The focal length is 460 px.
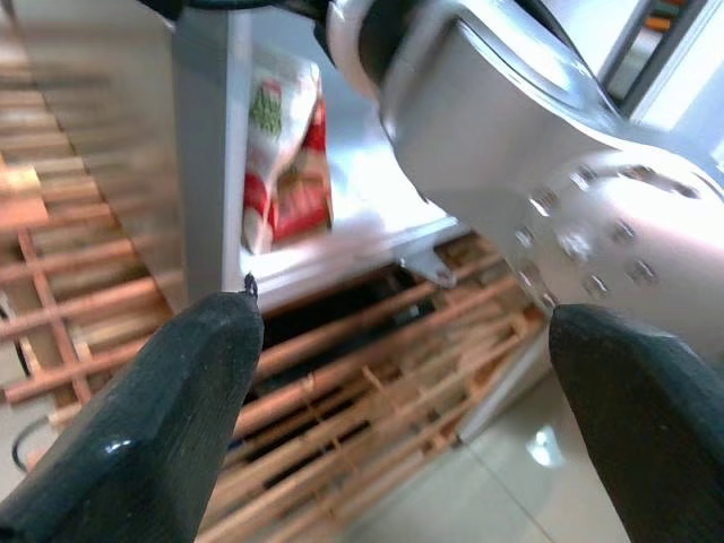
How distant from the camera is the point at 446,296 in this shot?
1.328 ft

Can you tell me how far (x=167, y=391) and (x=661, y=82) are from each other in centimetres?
45.0

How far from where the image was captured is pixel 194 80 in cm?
17.4

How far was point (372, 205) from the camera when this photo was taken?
37.5 cm

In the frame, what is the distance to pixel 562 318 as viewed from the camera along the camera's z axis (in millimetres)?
95

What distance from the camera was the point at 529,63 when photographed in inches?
5.08

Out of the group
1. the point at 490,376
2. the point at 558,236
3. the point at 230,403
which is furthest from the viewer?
the point at 490,376

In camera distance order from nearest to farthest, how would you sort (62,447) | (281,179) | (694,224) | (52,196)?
(62,447) → (694,224) → (281,179) → (52,196)

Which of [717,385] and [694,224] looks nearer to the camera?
[717,385]

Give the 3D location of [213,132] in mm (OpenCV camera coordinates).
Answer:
(-64, -59, 194)

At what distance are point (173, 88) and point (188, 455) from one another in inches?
5.96

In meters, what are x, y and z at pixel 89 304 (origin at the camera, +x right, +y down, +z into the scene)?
(-0.175, 0.022, 0.290)

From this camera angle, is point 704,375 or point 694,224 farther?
point 694,224

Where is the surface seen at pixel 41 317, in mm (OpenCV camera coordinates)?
(-195, 28, 274)

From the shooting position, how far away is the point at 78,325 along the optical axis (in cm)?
29.0

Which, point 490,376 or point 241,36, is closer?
point 241,36

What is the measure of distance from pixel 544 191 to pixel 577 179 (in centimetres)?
1.1

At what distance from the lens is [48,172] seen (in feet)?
1.25

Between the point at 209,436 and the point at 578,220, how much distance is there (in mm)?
108

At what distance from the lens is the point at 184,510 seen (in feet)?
0.22

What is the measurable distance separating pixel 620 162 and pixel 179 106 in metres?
0.16

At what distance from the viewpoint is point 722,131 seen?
34.7 centimetres

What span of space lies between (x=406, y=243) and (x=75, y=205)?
265mm
